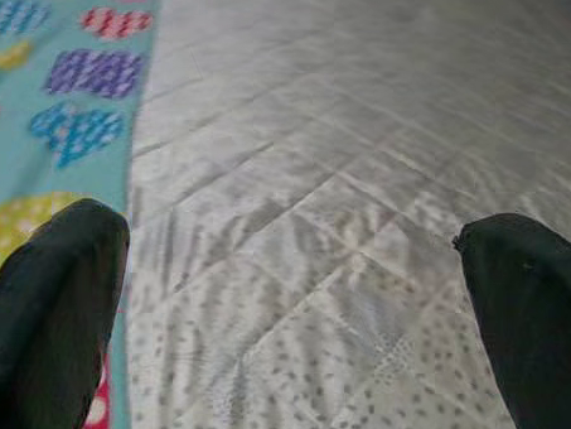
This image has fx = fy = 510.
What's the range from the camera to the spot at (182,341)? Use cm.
Estimated at 46.4 centimeters.
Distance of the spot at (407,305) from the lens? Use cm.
Maybe 53.9 centimeters.
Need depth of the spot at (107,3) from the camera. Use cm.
Roughly 92.0 centimeters from the viewpoint.
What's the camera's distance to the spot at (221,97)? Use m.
The depth is 0.763 meters.
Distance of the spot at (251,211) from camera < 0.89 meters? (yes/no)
Yes
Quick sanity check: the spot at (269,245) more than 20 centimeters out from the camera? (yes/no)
Yes
